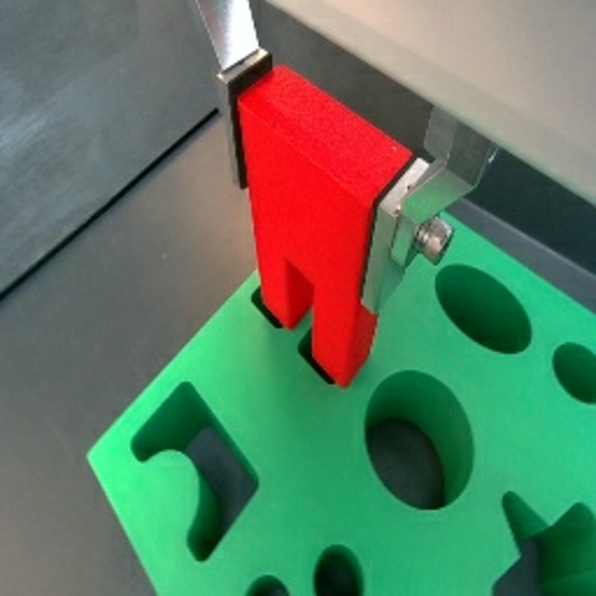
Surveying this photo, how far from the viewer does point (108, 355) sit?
264mm

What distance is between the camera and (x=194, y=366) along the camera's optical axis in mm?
201

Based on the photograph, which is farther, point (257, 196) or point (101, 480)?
point (101, 480)

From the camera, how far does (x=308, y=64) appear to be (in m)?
0.366

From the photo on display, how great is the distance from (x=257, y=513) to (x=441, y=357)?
0.112 metres

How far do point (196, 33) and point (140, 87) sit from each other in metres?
0.080

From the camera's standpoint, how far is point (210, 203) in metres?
0.328

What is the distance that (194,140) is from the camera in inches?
14.61

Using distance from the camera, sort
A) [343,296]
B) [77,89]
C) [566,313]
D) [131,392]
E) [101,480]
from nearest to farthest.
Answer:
[343,296], [101,480], [566,313], [131,392], [77,89]

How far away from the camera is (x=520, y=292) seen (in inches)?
8.23

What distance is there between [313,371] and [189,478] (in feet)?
0.240

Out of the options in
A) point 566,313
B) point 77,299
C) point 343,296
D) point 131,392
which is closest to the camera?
point 343,296

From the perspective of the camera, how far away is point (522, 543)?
0.193 metres

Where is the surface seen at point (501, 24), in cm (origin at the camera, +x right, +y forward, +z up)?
(3.6, 6.1, 3.5)

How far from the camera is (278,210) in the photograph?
146mm

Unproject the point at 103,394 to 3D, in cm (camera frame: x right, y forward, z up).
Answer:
(-13.0, 25.0, -5.0)

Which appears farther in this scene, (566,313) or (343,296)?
(566,313)

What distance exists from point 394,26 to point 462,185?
0.036m

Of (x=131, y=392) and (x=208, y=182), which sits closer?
(x=131, y=392)

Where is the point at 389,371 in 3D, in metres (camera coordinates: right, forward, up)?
(0.052, 0.192, -0.029)

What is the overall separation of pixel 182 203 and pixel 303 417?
0.691 feet

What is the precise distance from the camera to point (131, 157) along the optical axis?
1.124ft

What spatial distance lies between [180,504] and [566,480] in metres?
0.177
